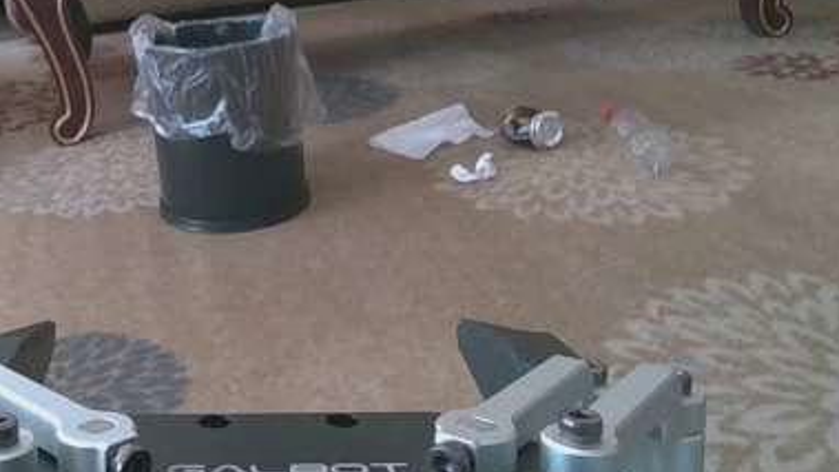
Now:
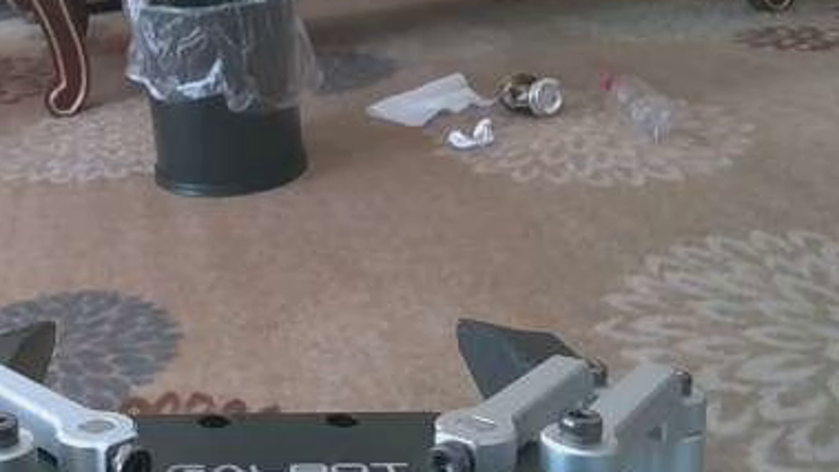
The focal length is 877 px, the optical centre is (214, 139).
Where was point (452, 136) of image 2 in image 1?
[454, 169]
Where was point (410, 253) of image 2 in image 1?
[413, 295]
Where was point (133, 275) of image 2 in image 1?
[140, 316]
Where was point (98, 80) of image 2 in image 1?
[102, 107]
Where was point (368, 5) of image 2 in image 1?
[369, 27]
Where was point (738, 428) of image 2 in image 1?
out of view
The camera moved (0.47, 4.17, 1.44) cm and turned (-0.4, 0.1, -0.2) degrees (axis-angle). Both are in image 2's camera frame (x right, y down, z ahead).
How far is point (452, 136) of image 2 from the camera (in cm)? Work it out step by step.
Same point in image 1: (454, 169)
Lens distortion: small
Corrected for the turn = (454, 169) rotated by (0.4, -0.1, 0.2) degrees = (452, 164)
Disparity in y = 164 − 136 = 28 px
Pixels from centre = 164 − 139 = 25 px
Depth = (focal length × move down − pixels from centre × move ahead) / disparity = (877 × 4.17 − 25 × 1.44) / 28 = (3657.09 − 36) / 28 = 3621.09 / 28 = 129.3 cm
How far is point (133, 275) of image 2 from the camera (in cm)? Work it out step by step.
Same point in image 1: (140, 316)
Lens distortion: small
Corrected for the turn = (140, 316) rotated by (0.4, -0.1, 0.2) degrees = (138, 309)
Disparity in y = 309 − 275 = 34 px
Pixels from centre = 309 − 139 = 170 px
Depth = (focal length × move down − pixels from centre × move ahead) / disparity = (877 × 4.17 − 170 × 1.44) / 34 = (3657.09 − 244.8) / 34 = 3412.29 / 34 = 100.4 cm
